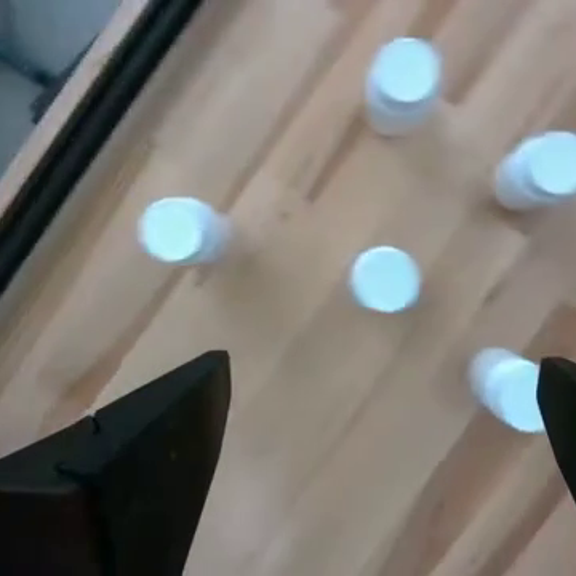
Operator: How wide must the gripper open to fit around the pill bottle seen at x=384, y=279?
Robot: Just about 3.9 cm.
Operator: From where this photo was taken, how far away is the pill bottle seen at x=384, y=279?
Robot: About 28.9 cm.
